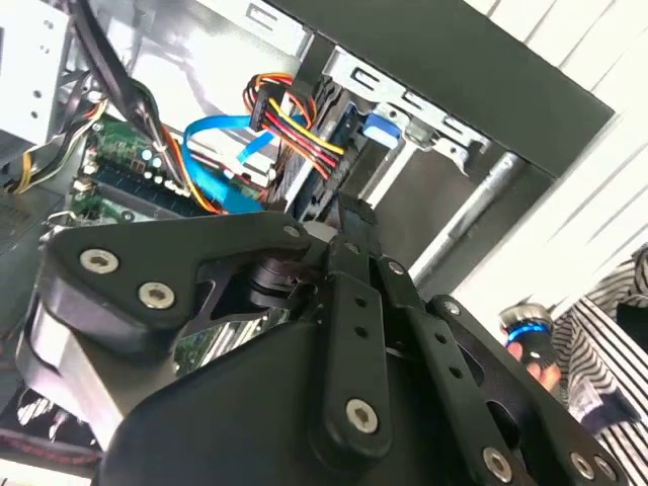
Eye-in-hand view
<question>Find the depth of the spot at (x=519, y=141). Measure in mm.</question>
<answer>177 millimetres</answer>
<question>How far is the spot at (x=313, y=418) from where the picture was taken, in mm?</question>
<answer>66 millimetres</answer>
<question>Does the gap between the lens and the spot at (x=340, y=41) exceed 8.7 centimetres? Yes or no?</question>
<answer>yes</answer>
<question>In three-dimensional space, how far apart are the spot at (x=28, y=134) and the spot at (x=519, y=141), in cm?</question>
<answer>22.1 centimetres</answer>
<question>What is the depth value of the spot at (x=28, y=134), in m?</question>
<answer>0.180 metres</answer>
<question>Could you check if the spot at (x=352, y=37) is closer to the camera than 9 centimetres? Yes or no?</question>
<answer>no</answer>
